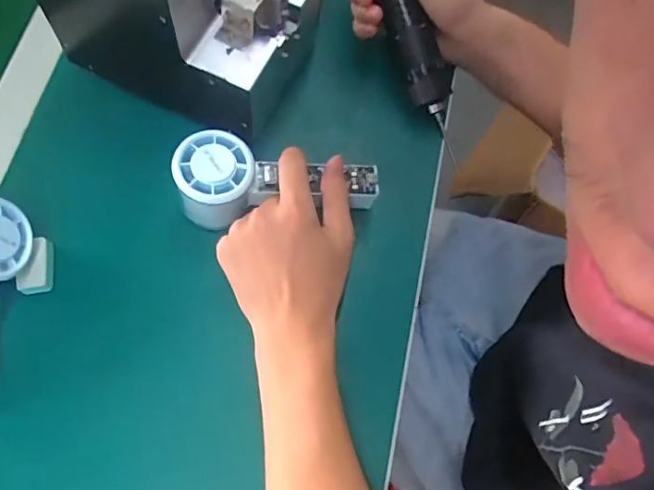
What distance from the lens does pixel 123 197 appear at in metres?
0.462

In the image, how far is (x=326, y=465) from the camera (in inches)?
12.56

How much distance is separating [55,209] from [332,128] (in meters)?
0.263

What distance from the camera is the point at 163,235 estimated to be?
474 millimetres

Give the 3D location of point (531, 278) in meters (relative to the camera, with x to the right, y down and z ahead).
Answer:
(0.230, 0.038, 0.620)

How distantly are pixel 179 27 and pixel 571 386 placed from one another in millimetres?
355

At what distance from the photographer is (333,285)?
36.8 centimetres

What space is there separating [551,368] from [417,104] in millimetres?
225

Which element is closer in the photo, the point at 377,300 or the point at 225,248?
the point at 225,248

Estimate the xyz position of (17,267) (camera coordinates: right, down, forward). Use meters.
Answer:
(-0.220, 0.016, 0.357)

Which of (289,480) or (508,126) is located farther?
(508,126)

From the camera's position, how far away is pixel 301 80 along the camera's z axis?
1.598ft

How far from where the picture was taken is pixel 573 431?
0.304 metres

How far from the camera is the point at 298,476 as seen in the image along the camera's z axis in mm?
319

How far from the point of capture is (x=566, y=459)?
0.280m

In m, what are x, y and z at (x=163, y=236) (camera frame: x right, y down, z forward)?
(-0.151, -0.008, 0.474)

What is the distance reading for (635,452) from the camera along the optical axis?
24.0 cm

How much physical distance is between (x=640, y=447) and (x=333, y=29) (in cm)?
41.9

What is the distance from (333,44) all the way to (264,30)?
0.421 feet

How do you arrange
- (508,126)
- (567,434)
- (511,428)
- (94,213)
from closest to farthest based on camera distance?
1. (567,434)
2. (511,428)
3. (94,213)
4. (508,126)

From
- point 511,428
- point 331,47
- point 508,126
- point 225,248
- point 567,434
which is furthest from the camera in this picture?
point 508,126

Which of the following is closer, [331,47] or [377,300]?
[377,300]

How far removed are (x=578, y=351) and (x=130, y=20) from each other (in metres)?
0.335
